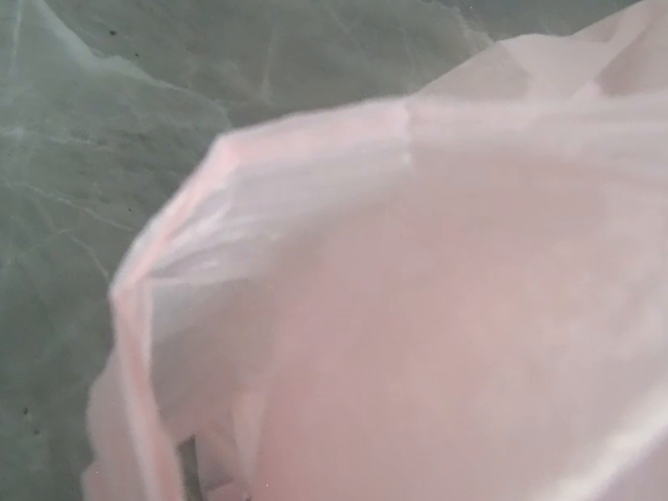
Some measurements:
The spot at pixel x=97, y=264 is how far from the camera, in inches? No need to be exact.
Roughly 5 in.
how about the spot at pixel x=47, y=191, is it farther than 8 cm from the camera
Yes.
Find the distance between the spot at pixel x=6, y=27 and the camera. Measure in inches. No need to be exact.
Roughly 5 in.
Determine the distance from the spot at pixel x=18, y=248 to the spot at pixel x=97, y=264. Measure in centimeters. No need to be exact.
Roughly 2 cm.
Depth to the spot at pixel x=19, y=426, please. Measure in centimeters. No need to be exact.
Roughly 11 cm.
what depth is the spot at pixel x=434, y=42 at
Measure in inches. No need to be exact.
Roughly 8 in.
